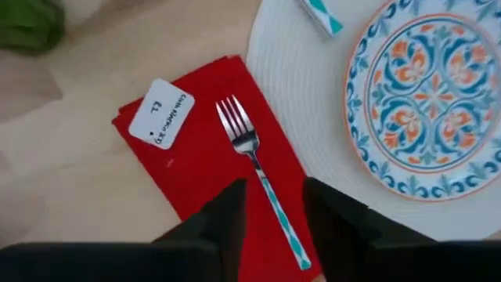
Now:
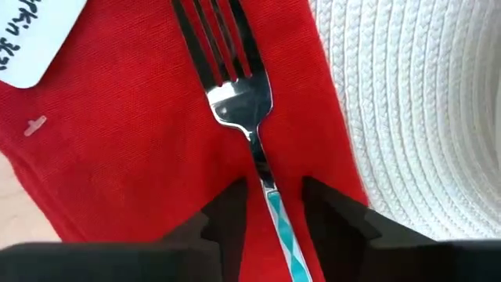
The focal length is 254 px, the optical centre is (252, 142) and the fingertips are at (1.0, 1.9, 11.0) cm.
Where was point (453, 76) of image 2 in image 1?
[334, 129]
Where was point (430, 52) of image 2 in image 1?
[318, 119]
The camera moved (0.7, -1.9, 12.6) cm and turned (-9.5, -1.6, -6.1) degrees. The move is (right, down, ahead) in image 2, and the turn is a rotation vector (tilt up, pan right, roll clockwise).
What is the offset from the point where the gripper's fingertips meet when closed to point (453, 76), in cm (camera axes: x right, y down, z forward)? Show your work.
Same point in image 1: (334, 129)
Lens distortion: small
Corrected for the turn = (334, 129) rotated by (9.5, 1.6, 6.1) degrees = (347, 95)
Disparity in x = 347 - 453 = -106 px
Pixels from centre = 347 - 252 = 95 px
Depth = (focal length × move right - pixels from centre × move ahead) / disparity = (254 × 0.7 - 95 × 12.6) / (-106) = (177.8 - 1197) / (-106) = -1019.2 / (-106) = 9.6 cm
Right of the camera = (x - centre x) × depth / focal length = (453 - 252) × 9.6 / 254 = 7.6 cm
Down from the camera = (y - centre y) × depth / focal length = (76 - 142) × 9.6 / 254 = -2.5 cm
From the fingertips = (right, down, depth) - fingertips = (7.6, -2.5, 9.6) - (1.0, 1.9, 11.0) = (6.6, -4.4, -1.4) cm
Would the fingertips close on that exact spot? no
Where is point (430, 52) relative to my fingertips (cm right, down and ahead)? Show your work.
Same point in image 1: (318, 119)
Lens distortion: small
Corrected for the turn = (318, 119) rotated by (9.5, 1.6, 6.1) degrees = (332, 83)
Disparity in x = 332 - 430 = -98 px
Pixels from centre = 332 - 252 = 80 px
Depth = (focal length × move right - pixels from centre × move ahead) / disparity = (254 × 0.7 - 80 × 12.6) / (-98) = (177.8 - 1008) / (-98) = -830.2 / (-98) = 8.5 cm
Right of the camera = (x - centre x) × depth / focal length = (430 - 252) × 8.5 / 254 = 6.0 cm
Down from the camera = (y - centre y) × depth / focal length = (52 - 142) × 8.5 / 254 = -3.0 cm
From the fingertips = (right, down, depth) - fingertips = (6.0, -3.0, 8.5) - (1.0, 1.9, 11.0) = (5.0, -4.9, -2.5) cm
Would the fingertips close on that exact spot? no
